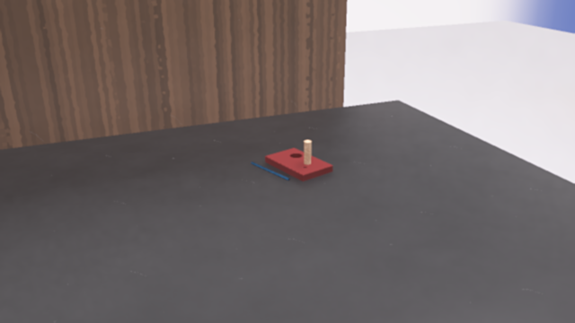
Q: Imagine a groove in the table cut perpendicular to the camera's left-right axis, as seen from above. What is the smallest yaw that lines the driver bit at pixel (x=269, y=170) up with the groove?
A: 42°
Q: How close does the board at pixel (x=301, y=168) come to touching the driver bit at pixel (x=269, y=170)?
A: 1.2 cm
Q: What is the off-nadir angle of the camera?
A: 68°
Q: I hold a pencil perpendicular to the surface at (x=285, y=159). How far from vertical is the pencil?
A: 0°
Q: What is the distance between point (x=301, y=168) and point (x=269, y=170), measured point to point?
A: 4.6 cm
